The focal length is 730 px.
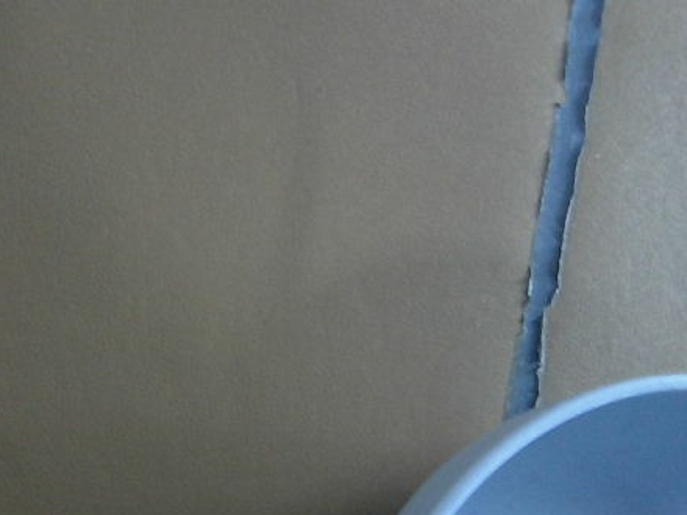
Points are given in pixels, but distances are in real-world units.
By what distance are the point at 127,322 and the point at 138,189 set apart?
3.3 centimetres

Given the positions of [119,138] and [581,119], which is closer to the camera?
[119,138]

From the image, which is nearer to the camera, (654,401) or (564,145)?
(654,401)

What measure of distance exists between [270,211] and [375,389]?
0.053 meters

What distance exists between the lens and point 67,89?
0.576 feet

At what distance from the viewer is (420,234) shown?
19.2 cm

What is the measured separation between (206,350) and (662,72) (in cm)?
14.6

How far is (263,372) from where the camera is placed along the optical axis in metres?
0.181

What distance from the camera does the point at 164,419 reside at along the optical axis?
0.174 m

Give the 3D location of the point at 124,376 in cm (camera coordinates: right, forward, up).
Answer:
(-5.4, 17.3, -2.9)

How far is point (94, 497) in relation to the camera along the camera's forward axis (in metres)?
0.169

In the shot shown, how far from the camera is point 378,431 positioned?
0.186m

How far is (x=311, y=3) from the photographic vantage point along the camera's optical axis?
0.625 feet

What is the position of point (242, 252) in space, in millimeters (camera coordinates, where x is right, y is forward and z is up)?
(-25, 182, 1)

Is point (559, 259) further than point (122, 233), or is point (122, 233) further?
point (559, 259)

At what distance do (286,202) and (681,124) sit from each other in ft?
0.372

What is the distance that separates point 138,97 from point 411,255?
0.261ft

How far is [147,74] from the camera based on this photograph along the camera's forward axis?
0.590 ft

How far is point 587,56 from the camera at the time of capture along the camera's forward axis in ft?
0.678

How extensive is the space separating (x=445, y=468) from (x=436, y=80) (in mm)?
100

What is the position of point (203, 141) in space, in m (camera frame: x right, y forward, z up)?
(-0.035, 0.182, 0.029)
